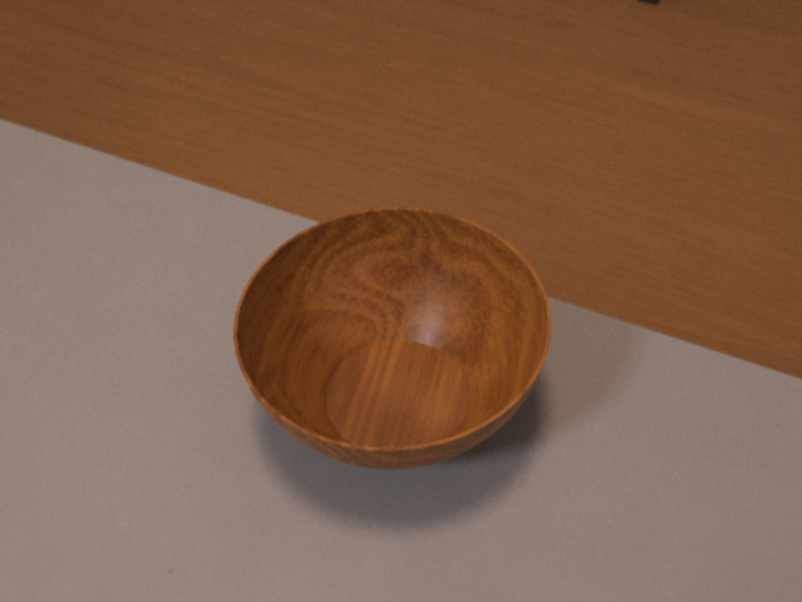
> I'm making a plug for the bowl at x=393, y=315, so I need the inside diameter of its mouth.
10.4cm
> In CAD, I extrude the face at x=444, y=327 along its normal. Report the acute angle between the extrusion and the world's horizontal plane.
41°
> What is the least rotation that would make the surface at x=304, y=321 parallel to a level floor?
56°
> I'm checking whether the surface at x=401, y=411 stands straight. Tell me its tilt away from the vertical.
90°
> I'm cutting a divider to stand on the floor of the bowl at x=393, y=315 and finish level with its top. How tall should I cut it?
4.6cm
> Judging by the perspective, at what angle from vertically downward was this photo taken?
41°
